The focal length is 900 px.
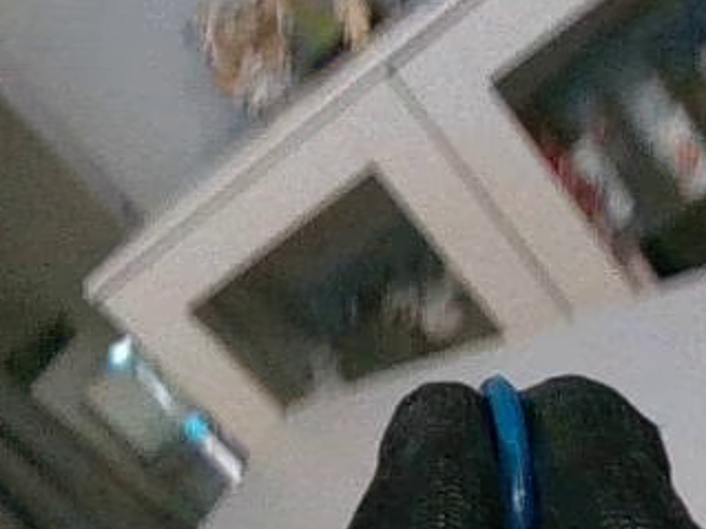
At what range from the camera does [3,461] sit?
127.5cm

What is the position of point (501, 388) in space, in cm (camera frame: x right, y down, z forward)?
(1.5, 1.3, 8.9)

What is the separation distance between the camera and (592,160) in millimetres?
891

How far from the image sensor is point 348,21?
40.98 inches

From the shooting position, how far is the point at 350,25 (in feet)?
3.409

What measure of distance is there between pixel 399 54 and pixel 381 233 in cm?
17.4

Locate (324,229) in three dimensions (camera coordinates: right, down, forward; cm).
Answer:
(-2.8, -3.4, 88.8)

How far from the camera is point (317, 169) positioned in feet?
2.790

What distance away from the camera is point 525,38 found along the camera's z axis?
794 millimetres

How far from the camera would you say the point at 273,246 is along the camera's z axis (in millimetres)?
887

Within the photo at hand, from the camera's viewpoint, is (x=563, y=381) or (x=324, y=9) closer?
(x=563, y=381)

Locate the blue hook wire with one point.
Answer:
(503, 448)

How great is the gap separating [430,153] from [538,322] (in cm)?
20.3

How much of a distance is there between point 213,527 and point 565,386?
2.099ft

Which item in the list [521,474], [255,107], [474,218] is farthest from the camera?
[255,107]

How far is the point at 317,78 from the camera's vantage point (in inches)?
42.61

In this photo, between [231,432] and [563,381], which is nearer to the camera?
[563,381]

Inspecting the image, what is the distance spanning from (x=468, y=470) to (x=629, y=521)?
14mm
